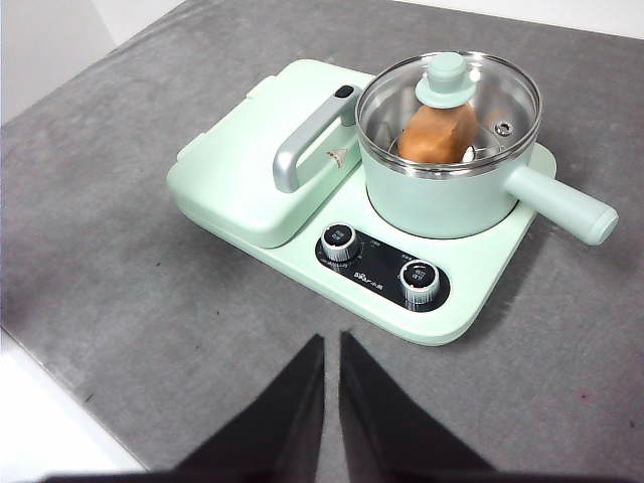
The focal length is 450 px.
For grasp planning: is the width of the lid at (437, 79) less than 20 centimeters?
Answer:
yes
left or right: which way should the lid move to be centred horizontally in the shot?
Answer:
left
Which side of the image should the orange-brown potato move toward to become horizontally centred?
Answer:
left
